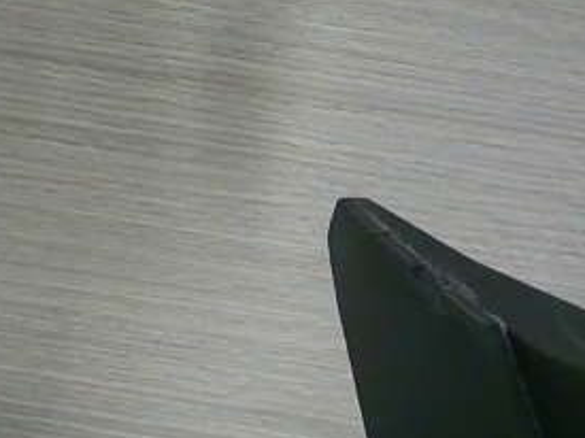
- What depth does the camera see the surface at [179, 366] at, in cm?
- 33.4 cm
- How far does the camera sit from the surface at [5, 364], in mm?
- 325 mm
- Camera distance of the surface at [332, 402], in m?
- 0.345 m
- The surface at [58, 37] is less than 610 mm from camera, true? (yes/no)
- yes
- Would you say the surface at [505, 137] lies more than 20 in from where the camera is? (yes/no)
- no
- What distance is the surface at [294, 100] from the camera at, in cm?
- 31.9 cm
